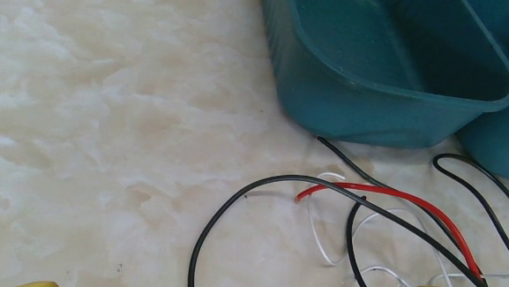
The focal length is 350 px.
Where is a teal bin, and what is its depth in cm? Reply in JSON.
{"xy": [386, 61], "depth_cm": 32.1}
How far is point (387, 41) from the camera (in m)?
0.339
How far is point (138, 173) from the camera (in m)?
0.199
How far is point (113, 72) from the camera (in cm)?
23.5
